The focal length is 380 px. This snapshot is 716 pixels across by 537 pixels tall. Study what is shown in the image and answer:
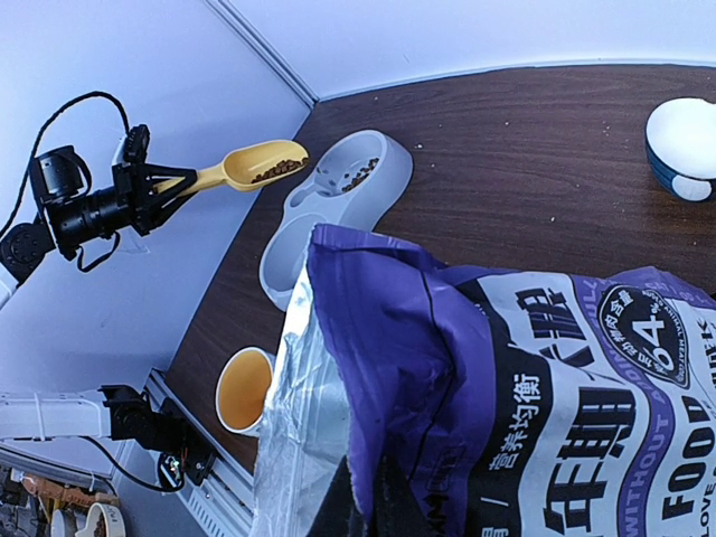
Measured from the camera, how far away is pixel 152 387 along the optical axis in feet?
2.174

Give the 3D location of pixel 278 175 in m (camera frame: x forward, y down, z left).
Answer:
(0.502, -0.125, 0.117)

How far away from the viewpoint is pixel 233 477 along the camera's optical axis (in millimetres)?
447

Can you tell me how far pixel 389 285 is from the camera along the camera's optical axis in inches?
5.18

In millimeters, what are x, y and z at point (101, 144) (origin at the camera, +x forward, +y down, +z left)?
(559, -223, 482)

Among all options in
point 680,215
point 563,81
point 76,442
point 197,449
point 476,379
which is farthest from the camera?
point 76,442

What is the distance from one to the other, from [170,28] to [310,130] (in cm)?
38.5

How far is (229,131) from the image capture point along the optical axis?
75.2 centimetres

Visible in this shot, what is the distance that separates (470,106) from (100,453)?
0.966 meters

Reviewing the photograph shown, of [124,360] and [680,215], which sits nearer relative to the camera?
[680,215]

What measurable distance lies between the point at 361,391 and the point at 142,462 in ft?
2.385

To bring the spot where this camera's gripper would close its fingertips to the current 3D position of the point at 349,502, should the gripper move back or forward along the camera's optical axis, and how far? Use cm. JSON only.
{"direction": "back", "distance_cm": 2.5}

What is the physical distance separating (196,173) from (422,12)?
0.447 meters

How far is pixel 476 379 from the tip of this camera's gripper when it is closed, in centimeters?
3.9

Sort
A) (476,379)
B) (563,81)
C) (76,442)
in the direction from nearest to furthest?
(476,379), (563,81), (76,442)

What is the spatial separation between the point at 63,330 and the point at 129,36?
57.5 centimetres

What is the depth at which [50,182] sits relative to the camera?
0.345 metres

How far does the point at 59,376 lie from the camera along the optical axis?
0.541 meters

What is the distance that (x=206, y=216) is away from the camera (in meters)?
0.744

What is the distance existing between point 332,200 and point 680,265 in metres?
0.434

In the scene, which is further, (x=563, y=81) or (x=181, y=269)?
(x=181, y=269)

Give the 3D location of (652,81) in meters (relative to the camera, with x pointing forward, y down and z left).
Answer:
(0.367, -0.251, -0.392)

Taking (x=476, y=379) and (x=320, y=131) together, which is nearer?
(x=476, y=379)

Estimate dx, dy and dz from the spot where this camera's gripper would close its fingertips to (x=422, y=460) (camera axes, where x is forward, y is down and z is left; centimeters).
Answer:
(0.7, 0.1, -1.5)

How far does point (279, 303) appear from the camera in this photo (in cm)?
50.4

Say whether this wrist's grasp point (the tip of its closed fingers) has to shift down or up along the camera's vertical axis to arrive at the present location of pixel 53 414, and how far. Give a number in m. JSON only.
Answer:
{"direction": "down", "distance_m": 0.145}

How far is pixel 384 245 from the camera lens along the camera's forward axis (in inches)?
6.31
